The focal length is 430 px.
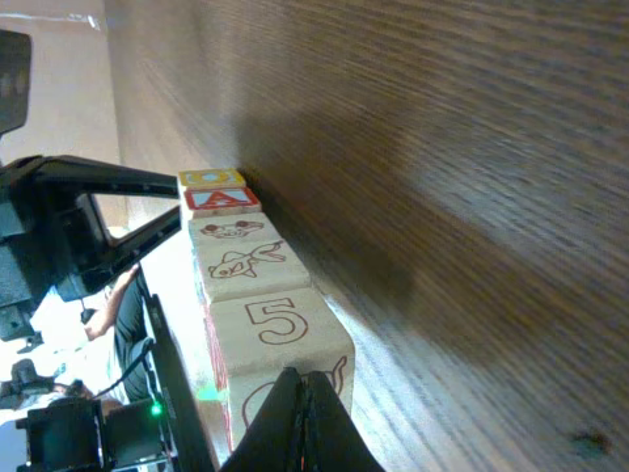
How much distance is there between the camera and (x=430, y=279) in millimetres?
107

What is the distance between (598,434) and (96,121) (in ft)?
2.798

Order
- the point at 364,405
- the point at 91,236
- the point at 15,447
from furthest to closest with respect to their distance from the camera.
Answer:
the point at 15,447 > the point at 91,236 > the point at 364,405

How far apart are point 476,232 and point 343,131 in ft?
0.183

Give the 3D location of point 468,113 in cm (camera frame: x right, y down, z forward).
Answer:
(3.2, -2.5, 8.9)

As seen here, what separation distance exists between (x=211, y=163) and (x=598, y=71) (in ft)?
0.752

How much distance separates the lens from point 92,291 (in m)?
0.211

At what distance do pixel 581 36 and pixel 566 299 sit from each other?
0.044 metres

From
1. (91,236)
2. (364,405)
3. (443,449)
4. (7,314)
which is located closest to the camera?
(443,449)

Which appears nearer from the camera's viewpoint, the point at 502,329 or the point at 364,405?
the point at 502,329

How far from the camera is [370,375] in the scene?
0.138 meters

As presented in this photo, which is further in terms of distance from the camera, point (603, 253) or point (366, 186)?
point (366, 186)

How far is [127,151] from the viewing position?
26.51 inches

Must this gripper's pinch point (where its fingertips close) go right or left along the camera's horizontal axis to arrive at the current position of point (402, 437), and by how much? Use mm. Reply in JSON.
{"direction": "right", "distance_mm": 30}

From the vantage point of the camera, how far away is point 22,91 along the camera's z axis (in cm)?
18.5

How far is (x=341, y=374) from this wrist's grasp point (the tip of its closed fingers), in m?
0.014

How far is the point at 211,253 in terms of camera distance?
0.144 m

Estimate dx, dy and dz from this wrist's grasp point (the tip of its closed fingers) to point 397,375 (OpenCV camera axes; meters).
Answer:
(0.027, 0.006, 0.029)

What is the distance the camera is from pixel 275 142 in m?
0.176

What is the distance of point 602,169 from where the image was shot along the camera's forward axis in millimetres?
68

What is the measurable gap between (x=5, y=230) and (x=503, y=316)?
0.602 ft

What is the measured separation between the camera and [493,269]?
8.9 cm

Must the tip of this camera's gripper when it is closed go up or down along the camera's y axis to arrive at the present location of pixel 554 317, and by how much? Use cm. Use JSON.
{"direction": "up", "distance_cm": 2.0}

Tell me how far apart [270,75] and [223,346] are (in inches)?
4.53

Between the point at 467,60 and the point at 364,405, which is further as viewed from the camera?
the point at 364,405

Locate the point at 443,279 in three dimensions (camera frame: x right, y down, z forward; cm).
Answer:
(3.1, 1.0, 10.2)

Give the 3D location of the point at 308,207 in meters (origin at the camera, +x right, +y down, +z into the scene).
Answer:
(-0.002, -0.010, 0.158)
